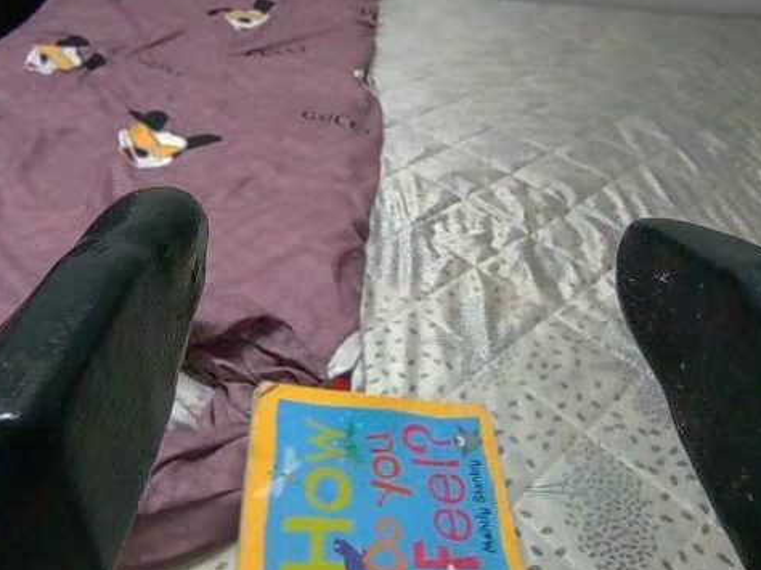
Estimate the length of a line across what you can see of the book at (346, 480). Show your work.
Actual size ≈ 18.3 cm
Endpoints: (246, 480), (503, 480)
Size in the image = 503 - 246 = 257 px
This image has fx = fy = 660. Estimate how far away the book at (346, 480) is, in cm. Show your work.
Depth = focal length × actual size / size in the image = 660 × 18.3 / 257 = 47.0 cm
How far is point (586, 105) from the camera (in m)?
1.05
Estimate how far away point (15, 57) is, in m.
0.99
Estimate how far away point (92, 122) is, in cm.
82.9
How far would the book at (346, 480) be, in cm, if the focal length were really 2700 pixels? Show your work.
Depth = focal length × actual size / size in the image = 2700 × 18.3 / 257 = 192.3 cm
